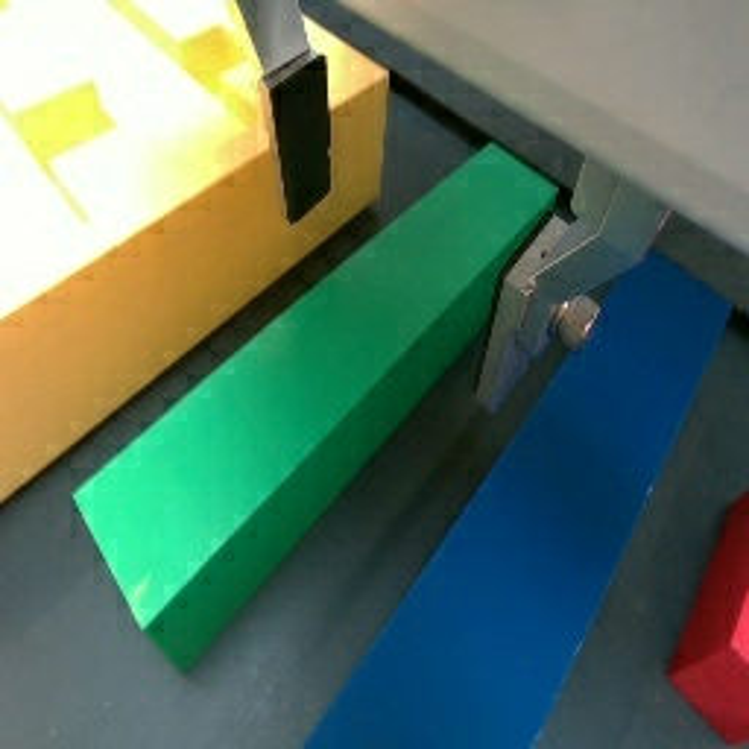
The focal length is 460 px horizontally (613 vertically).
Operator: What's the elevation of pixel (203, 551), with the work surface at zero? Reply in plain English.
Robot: It's 4 cm up.
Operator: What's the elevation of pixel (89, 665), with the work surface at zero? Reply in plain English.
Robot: It's 0 cm up.
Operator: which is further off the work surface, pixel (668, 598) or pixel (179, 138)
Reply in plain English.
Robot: It's pixel (179, 138).
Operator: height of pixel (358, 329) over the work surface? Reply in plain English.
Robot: It's 4 cm up.
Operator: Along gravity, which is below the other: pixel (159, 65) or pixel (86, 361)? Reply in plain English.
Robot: Pixel (86, 361) is lower.
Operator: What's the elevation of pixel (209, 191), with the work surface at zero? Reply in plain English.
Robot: Its height is 5 cm.
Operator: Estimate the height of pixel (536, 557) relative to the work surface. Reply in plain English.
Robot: Its height is 4 cm.
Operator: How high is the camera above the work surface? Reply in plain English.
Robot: It's 15 cm up.
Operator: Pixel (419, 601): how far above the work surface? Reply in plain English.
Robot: Its height is 4 cm.
